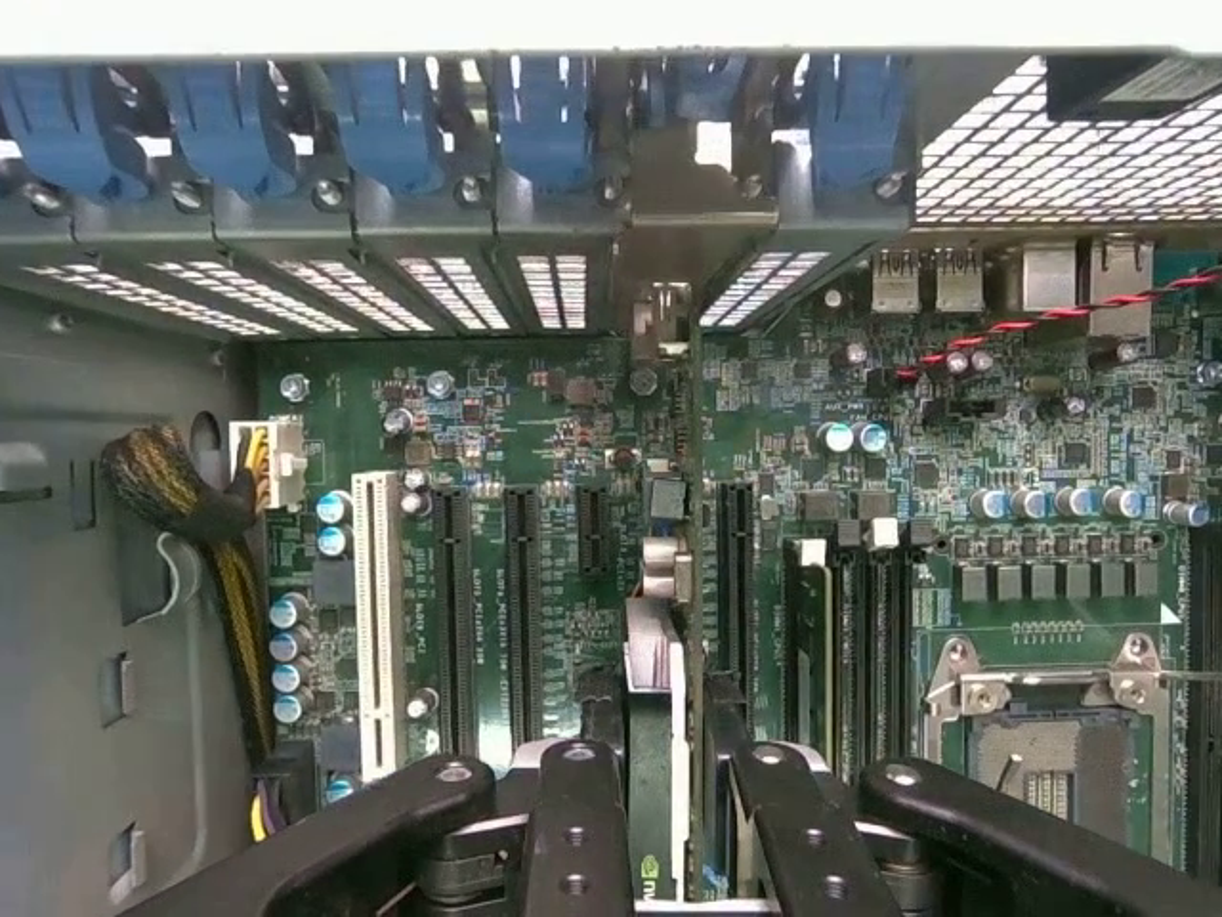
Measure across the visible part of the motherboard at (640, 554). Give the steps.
Actual span ≈ 27.2 cm
Edge pixels: (268, 539), (1187, 577)
Span in pixels = √((1187 − 268)² + (577 − 539)²) = 920 px
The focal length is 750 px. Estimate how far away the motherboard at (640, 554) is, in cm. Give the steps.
Depth = focal length × actual span ÷ span in pixels = 750 × 27.2 ÷ 920 = 22.2 cm
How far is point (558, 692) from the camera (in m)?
0.219
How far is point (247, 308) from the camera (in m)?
0.162
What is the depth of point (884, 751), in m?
0.221
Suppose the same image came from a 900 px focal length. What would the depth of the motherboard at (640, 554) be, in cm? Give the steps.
Depth = focal length × actual span ÷ span in pixels = 900 × 27.2 ÷ 920 = 26.6 cm
